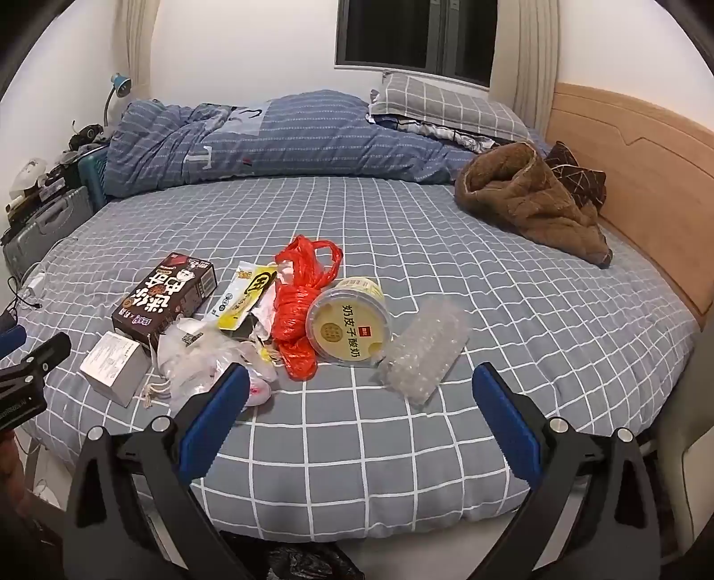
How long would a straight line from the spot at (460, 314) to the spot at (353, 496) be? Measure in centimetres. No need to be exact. roughly 27 cm
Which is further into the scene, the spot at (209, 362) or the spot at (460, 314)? the spot at (460, 314)
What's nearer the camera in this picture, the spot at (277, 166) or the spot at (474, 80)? the spot at (277, 166)
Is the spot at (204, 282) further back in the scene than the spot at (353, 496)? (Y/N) Y
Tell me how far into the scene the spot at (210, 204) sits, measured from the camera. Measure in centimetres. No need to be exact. roughly 68 cm
